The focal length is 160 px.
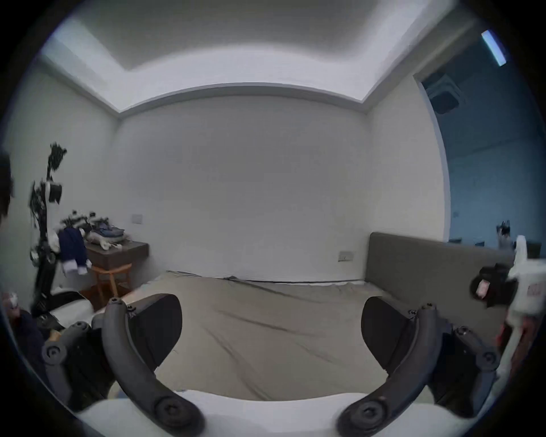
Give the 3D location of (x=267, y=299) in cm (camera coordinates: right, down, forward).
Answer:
(-4.4, 57.7, 107.2)

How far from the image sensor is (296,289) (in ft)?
4.145

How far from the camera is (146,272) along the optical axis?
1.353 m

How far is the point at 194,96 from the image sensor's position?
4.373ft

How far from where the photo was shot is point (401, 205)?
1084mm

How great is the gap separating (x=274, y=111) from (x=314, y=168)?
73.0 centimetres

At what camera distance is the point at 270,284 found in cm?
134.5

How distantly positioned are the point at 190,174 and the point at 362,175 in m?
1.718

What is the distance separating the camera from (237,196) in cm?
141.2

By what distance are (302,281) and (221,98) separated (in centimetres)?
209.6

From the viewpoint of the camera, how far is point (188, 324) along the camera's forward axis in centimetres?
66.3

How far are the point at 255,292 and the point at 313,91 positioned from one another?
6.448 feet

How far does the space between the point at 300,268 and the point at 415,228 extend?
41.53 inches

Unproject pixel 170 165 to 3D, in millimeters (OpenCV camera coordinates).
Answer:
(-1045, -546, 1369)

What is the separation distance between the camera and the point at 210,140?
4.566 feet

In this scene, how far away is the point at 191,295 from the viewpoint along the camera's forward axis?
0.976 m

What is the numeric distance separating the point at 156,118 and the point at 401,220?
9.051ft

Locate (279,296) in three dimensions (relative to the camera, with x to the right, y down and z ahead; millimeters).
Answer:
(46, 583, 1134)
